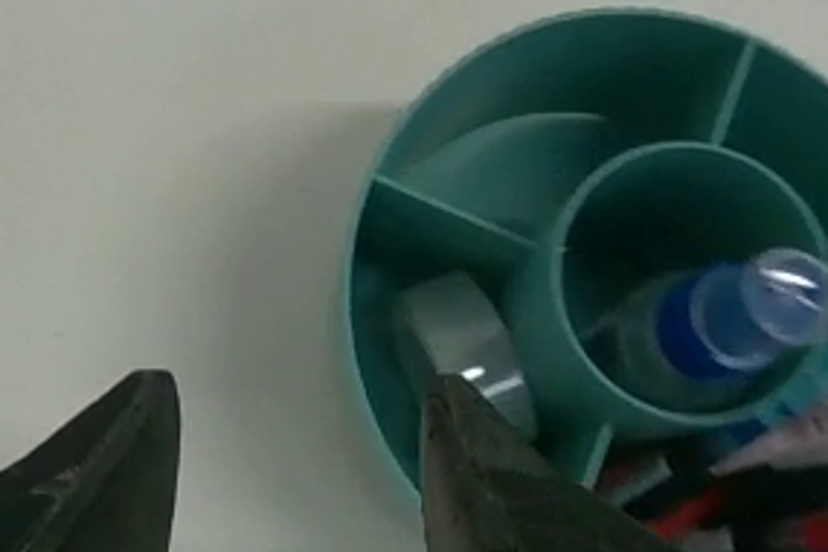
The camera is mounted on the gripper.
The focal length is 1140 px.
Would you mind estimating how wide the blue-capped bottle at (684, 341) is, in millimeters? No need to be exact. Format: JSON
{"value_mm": 25}
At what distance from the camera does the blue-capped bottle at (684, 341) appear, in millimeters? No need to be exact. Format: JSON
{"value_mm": 229}
